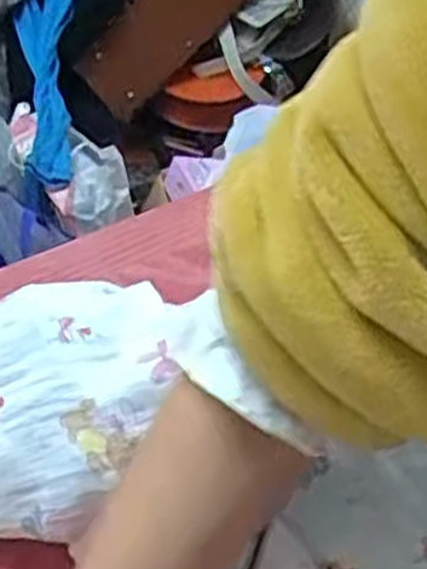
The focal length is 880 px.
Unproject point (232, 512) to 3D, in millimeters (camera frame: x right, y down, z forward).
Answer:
(8, 102, 392)

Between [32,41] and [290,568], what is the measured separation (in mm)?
1018

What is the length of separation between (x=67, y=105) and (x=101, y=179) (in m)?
0.15

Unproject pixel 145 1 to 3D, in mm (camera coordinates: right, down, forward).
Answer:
(-104, -425, 1354)

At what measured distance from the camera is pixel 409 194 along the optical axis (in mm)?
284

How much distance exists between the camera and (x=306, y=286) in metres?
0.31

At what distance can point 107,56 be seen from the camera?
52.17 inches

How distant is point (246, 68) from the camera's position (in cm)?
142.8

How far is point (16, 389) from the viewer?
48.2 cm

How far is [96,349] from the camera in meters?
0.48

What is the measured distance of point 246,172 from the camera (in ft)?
1.14

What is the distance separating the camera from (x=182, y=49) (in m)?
1.44

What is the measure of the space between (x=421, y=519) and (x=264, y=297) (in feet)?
0.71

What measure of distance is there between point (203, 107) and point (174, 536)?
1.12 m

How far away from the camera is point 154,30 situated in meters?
1.38

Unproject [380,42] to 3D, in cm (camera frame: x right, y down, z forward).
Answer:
(5.2, -7.6, 29.0)

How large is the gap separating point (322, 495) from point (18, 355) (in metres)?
0.18
